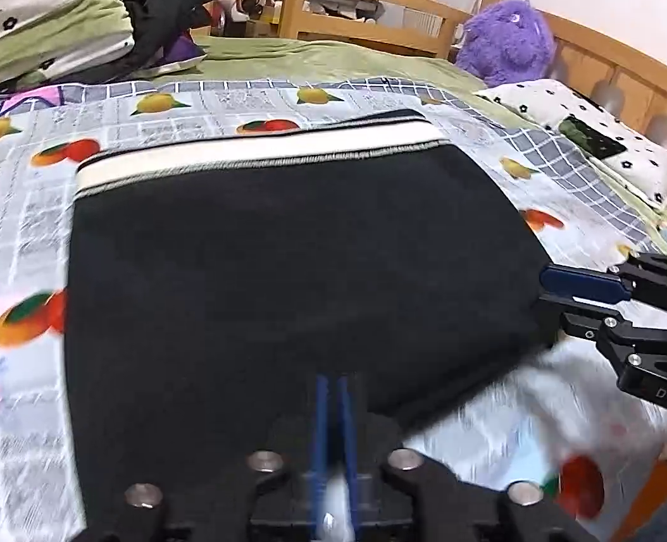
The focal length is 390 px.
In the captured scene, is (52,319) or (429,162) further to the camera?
(429,162)

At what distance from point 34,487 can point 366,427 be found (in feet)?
0.540

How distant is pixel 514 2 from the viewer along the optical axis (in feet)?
3.525

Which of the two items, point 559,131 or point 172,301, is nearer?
point 172,301

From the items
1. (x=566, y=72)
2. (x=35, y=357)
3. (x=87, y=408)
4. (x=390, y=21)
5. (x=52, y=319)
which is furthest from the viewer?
(x=390, y=21)

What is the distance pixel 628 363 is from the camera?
0.146m

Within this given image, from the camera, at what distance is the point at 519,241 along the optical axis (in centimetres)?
29.9

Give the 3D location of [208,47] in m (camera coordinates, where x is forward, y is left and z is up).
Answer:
(0.840, 0.315, 0.574)

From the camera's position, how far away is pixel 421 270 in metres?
0.248

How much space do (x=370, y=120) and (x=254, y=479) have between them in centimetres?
33.9

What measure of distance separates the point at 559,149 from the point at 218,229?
66.2 centimetres

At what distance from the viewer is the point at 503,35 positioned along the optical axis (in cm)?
111.4

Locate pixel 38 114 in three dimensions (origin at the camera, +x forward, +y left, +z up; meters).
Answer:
(0.402, 0.415, 0.228)

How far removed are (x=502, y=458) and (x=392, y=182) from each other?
219 mm

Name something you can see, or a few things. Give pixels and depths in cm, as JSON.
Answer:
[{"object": "white flower-print pillow", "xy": [590, 130], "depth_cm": 85.2}, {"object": "green-blanketed wooden bed", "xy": [273, 55], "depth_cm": 84.9}, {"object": "fuzzy purple plush toy", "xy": [507, 38], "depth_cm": 110.4}, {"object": "white striped waistband", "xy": [284, 147], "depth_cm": 31.1}]

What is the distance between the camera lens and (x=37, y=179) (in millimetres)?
305

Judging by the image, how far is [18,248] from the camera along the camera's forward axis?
23.7 cm

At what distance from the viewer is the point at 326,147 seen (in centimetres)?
32.0
